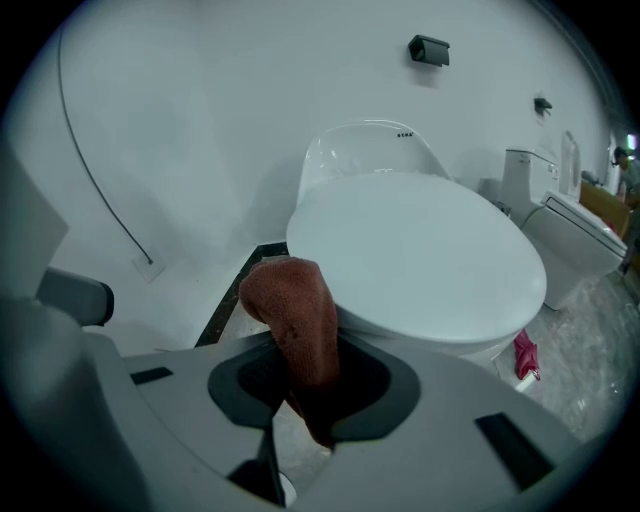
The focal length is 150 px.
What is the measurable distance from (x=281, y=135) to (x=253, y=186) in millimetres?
305

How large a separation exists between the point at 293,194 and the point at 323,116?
1.347 feet

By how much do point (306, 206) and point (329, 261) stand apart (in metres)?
0.158

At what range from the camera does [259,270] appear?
0.094m

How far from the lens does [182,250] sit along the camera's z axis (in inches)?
17.45

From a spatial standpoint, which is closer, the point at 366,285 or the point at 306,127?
the point at 366,285

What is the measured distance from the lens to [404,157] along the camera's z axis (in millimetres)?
363

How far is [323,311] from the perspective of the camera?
0.083 meters

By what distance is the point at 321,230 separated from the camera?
6.67 inches

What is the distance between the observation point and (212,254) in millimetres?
597

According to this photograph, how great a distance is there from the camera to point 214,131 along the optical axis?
57.1cm

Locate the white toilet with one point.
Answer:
(415, 245)

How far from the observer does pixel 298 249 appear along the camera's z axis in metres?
0.149

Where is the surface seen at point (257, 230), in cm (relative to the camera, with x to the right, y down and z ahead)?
(-38.8, -15.4, 89.7)

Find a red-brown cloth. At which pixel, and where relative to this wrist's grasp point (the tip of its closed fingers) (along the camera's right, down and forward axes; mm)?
(295, 321), offset (-6, -18, -31)

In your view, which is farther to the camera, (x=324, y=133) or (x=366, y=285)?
(x=324, y=133)

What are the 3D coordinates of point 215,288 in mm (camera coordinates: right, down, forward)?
(-460, 148, 582)

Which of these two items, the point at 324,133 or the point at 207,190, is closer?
the point at 324,133

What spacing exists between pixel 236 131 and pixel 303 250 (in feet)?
2.849
